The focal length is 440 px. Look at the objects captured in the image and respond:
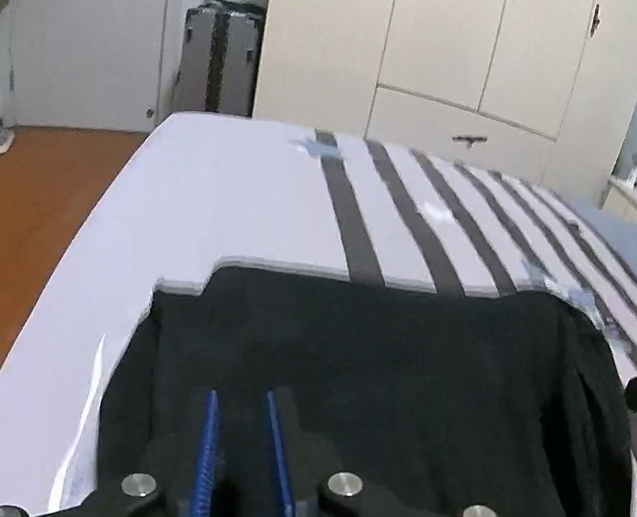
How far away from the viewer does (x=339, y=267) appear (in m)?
0.487

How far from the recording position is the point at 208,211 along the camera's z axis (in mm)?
521

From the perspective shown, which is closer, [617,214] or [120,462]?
[120,462]

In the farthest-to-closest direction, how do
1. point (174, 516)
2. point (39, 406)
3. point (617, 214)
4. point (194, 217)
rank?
point (617, 214) > point (194, 217) > point (39, 406) > point (174, 516)

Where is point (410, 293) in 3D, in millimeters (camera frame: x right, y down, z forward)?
(56, 21, 263)

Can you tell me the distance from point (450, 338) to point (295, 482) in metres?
0.170

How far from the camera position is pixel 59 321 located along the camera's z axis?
322mm

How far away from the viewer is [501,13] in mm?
1260

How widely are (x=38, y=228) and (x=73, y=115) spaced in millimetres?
920

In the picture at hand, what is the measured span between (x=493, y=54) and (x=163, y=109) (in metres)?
1.429

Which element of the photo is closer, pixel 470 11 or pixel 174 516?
pixel 174 516

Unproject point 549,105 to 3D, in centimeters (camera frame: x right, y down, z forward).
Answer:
(91.0, -58.0, 145.5)

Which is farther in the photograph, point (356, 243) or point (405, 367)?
point (356, 243)

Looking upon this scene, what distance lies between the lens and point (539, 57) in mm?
1348

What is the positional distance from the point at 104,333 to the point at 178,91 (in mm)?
1345

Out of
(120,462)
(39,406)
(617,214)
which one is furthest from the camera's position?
(617,214)

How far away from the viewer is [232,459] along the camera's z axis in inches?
6.06

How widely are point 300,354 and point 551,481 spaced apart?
0.459 ft

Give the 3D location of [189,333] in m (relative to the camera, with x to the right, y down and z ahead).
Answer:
(-0.064, 0.037, 0.210)

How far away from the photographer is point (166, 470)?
7.6cm

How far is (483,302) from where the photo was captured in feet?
0.838

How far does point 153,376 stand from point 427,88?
1447 mm

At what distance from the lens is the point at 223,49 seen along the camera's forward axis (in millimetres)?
1375
